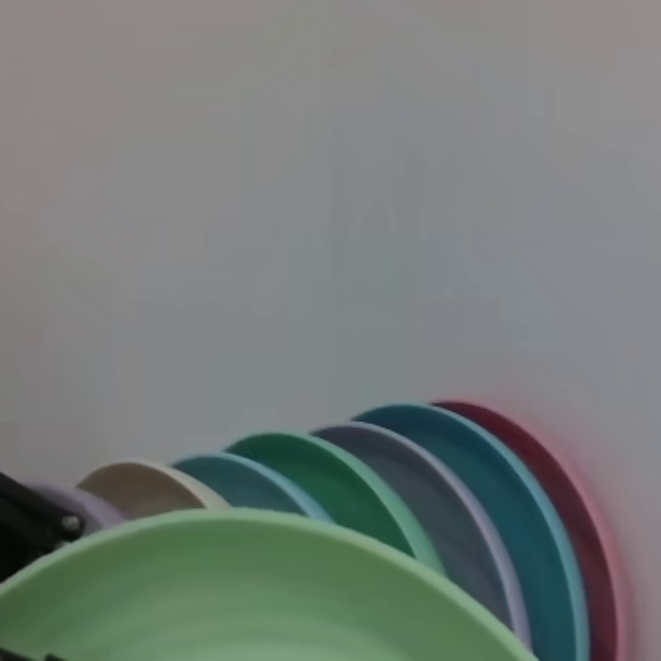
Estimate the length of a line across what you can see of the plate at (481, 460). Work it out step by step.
Physical size ≈ 12.0 cm
Edges: (414, 405), (588, 637)
Size in the image = sqrt((588 - 414)^2 + (637 - 405)^2) = 290 px
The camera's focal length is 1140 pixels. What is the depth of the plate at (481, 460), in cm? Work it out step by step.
Distance from the camera = focal length * physical size / size in the image = 1140 * 12.0 / 290 = 47.2 cm
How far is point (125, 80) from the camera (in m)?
0.60
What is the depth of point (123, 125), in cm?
61.6
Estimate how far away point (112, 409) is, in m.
0.70
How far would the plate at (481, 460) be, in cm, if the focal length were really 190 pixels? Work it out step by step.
Distance from the camera = focal length * physical size / size in the image = 190 * 12.0 / 290 = 7.9 cm
